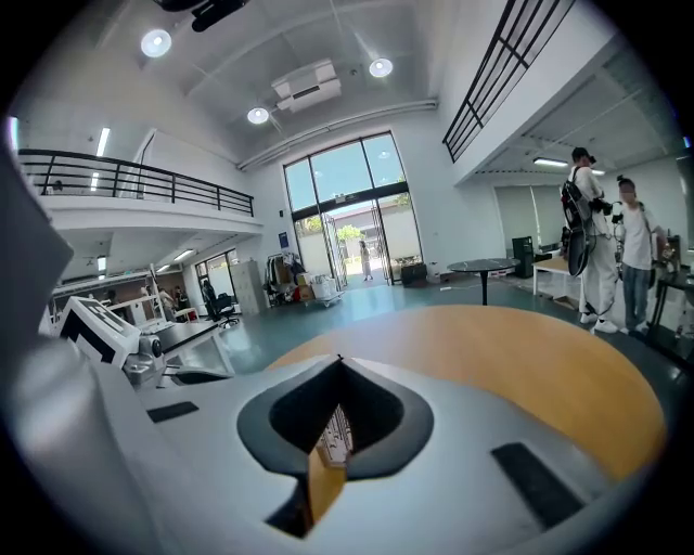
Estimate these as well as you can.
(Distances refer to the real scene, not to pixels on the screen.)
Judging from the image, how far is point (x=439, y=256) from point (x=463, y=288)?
1.16m
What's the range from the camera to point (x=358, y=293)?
3.99m
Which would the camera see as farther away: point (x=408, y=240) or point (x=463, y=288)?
point (x=408, y=240)
